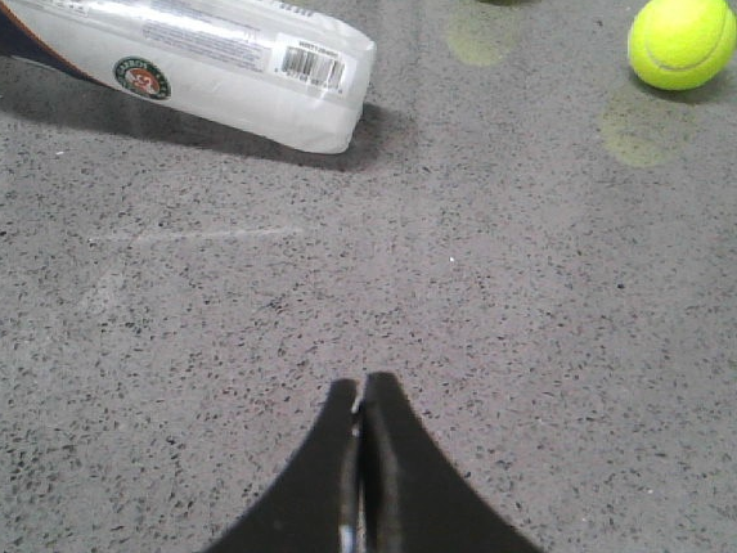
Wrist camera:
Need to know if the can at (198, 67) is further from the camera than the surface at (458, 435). Yes.
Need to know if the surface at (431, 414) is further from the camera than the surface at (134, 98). No.
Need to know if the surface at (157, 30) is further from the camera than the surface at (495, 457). Yes.
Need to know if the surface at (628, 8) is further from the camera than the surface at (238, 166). Yes.
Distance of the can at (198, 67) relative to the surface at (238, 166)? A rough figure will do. 6 cm.
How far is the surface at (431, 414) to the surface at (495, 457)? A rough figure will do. 3 cm.
